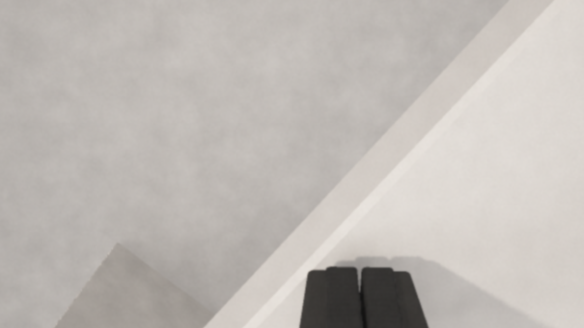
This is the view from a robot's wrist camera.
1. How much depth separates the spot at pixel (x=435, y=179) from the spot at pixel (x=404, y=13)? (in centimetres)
74.7 cm
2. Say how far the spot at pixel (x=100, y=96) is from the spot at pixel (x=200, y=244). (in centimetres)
31.7 cm
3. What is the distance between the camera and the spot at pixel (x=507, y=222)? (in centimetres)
12.6 cm
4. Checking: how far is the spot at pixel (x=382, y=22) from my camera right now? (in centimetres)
87.2 cm
